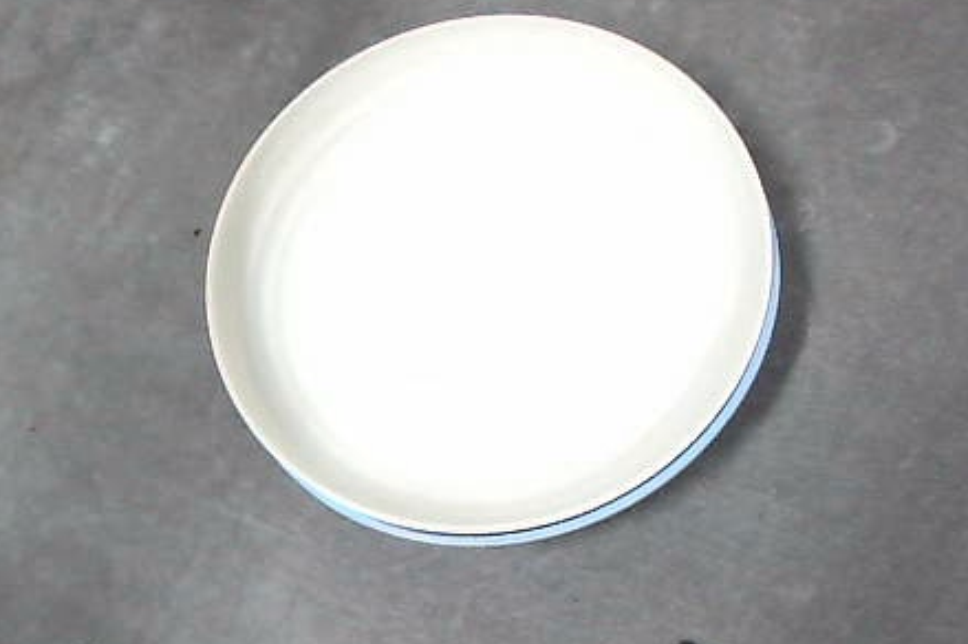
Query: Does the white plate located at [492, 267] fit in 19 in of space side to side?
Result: Yes.
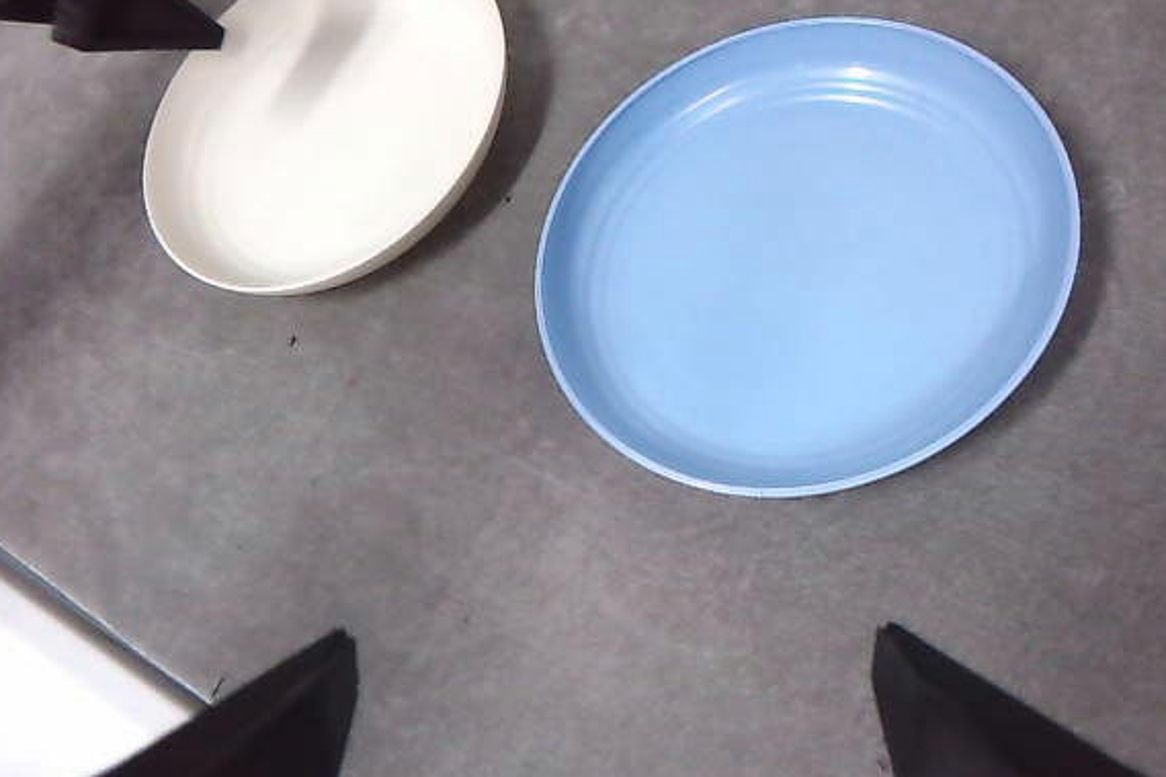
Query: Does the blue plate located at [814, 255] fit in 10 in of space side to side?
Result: Yes.
